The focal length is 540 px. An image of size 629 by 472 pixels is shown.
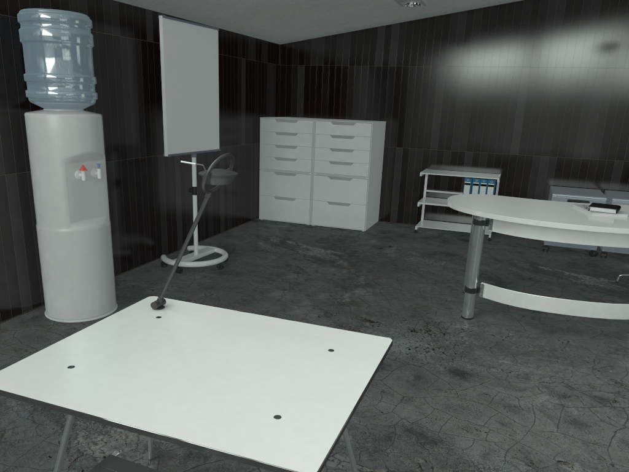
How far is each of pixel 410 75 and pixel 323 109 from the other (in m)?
1.08

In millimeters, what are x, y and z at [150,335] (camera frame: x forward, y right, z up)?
(1650, -496, -302)

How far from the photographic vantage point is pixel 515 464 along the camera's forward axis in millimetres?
2171

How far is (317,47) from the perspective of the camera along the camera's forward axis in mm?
6283

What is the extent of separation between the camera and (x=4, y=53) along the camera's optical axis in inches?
121

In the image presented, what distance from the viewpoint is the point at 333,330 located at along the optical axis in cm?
174

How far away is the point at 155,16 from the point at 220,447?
3.95 metres

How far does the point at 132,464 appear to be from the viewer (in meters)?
1.46

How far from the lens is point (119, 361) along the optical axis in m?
1.49

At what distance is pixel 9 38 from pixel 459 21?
432 cm

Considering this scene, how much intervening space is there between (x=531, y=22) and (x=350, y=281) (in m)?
3.36

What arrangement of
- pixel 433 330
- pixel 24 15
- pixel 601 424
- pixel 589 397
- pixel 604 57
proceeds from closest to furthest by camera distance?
pixel 601 424, pixel 589 397, pixel 24 15, pixel 433 330, pixel 604 57

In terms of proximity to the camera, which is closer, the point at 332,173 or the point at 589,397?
the point at 589,397

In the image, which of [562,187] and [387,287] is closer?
[387,287]

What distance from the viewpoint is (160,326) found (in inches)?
67.6

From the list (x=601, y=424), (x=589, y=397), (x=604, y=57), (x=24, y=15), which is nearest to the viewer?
(x=601, y=424)

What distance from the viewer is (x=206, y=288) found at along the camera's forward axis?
4002 mm

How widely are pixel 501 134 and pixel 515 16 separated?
1.17 meters

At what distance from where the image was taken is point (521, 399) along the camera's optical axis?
2636 mm

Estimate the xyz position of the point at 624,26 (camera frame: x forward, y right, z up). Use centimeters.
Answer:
(520, 296, 200)

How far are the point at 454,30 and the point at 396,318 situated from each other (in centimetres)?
359

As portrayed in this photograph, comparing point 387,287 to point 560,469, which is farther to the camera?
point 387,287

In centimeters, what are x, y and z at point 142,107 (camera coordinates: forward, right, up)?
(425, -134, 100)
